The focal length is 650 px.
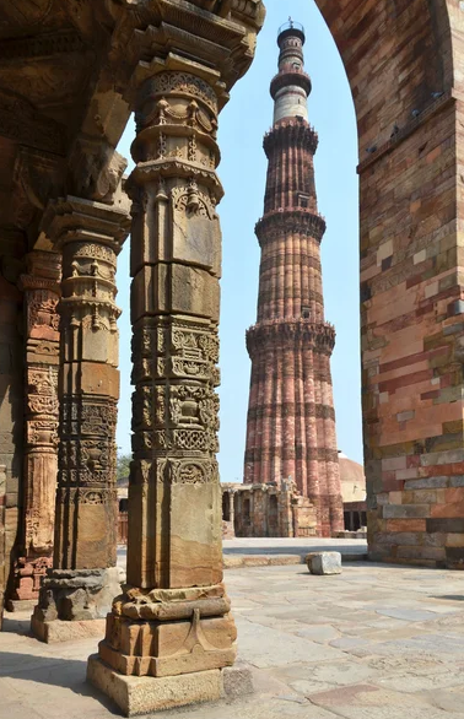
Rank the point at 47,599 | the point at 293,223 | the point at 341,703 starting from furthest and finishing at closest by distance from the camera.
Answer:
the point at 293,223 > the point at 47,599 > the point at 341,703

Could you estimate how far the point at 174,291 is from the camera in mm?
3306

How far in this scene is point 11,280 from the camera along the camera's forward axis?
6884 mm

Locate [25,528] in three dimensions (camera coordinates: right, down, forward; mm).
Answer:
(-2050, 1672, 6416)

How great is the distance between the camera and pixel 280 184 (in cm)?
4297

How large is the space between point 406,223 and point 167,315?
302 inches

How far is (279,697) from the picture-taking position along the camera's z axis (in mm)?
2979

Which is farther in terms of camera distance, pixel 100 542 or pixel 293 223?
pixel 293 223

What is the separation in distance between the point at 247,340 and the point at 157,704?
39760 millimetres

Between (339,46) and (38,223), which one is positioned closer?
(38,223)

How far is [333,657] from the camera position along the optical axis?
3.77m

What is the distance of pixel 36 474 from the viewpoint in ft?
21.4

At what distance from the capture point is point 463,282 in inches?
353

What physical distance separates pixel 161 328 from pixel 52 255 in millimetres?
3794

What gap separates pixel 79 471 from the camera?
4917 mm

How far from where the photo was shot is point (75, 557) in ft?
15.7

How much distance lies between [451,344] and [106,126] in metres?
5.84

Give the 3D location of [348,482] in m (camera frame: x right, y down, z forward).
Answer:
(9.35, 9.94, 52.20)

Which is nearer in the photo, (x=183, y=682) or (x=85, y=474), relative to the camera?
(x=183, y=682)

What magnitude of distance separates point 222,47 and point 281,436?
36242 millimetres

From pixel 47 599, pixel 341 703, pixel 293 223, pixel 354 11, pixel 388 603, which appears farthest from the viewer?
pixel 293 223

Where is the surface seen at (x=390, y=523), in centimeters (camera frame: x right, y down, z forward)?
(241, 248, 982)

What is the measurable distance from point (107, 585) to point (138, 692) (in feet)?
7.04
